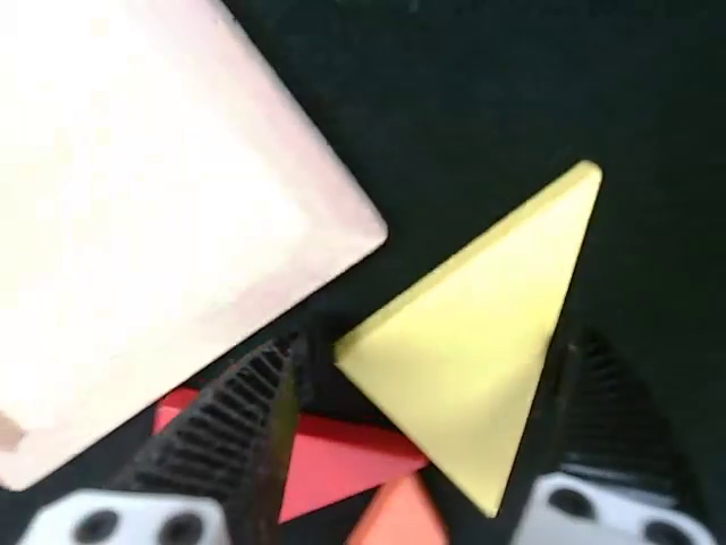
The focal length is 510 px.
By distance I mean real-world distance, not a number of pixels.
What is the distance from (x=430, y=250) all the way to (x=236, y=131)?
0.05 meters

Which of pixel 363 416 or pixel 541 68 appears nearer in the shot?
pixel 541 68

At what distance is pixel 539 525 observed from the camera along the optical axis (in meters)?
0.07

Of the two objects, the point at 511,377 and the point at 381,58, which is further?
the point at 511,377

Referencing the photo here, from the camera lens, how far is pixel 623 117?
0.11 metres

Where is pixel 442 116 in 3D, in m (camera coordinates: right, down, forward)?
(0.018, -0.031, 0.107)

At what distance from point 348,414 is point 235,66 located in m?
0.09

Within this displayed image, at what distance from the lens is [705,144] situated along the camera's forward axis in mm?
112

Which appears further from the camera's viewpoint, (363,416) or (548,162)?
(363,416)

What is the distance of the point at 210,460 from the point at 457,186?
0.241ft

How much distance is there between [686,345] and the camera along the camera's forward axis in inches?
5.25

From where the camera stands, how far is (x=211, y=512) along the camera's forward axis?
2.95 inches

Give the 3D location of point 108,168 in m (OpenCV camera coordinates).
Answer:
(-0.052, -0.020, 0.110)

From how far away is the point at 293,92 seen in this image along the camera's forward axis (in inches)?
4.12

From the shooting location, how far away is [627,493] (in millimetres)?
76

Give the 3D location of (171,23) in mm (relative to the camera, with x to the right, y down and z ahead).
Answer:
(-35, -46, 99)

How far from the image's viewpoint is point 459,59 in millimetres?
103

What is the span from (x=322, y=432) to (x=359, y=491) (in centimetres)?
2.2

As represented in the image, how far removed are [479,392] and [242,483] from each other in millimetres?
72

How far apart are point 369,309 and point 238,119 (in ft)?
0.17

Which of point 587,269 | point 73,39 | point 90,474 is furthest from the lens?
point 90,474

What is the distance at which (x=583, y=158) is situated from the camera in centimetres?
11.2

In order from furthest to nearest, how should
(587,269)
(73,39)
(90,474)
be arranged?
1. (90,474)
2. (587,269)
3. (73,39)
